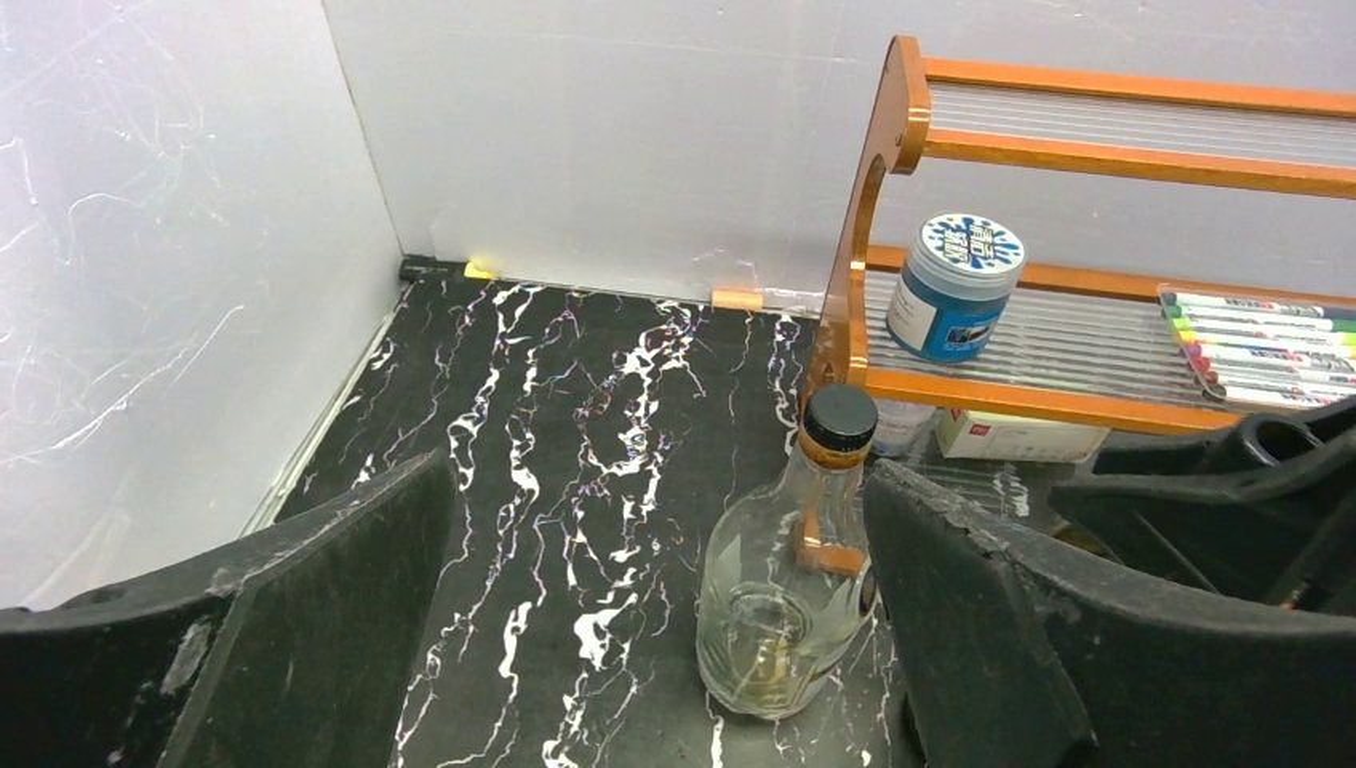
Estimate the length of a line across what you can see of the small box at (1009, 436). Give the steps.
Real span ~ 12.2 cm
Endpoints: (934, 432), (1102, 441)
Span in the image = sqrt((1102 - 934)**2 + (441 - 432)**2) = 168 px
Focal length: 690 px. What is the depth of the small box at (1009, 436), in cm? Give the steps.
Distance from the camera = focal length * real span / span in the image = 690 * 12.2 / 168 = 50.1 cm
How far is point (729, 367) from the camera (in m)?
0.634
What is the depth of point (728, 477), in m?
0.553
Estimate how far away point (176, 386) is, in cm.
46.2
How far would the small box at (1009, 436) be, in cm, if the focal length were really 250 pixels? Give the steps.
Distance from the camera = focal length * real span / span in the image = 250 * 12.2 / 168 = 18.2 cm
